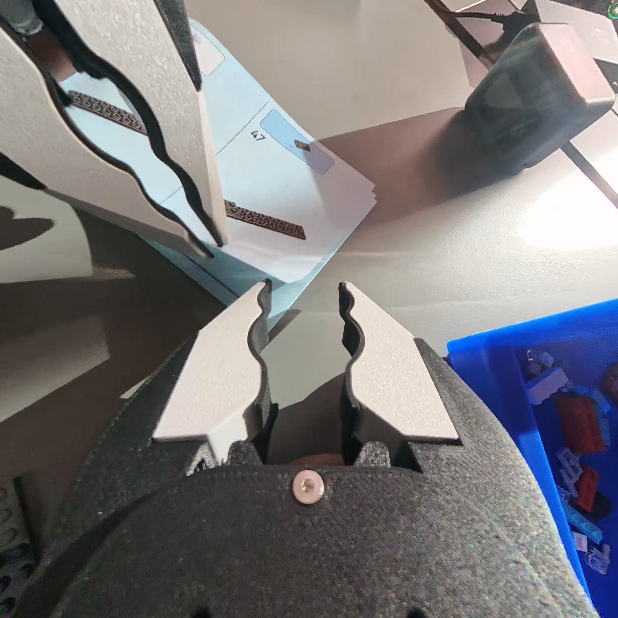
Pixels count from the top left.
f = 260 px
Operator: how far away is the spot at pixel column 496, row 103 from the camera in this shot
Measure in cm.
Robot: about 20.3 centimetres
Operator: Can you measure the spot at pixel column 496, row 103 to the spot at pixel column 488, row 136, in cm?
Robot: about 2.1 centimetres
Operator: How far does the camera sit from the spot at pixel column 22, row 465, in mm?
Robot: about 114 millimetres
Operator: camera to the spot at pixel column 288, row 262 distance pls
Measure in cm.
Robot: about 16.3 centimetres
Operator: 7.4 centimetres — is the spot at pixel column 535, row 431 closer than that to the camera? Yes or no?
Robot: no
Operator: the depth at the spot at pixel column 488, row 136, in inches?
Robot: about 8.4 inches
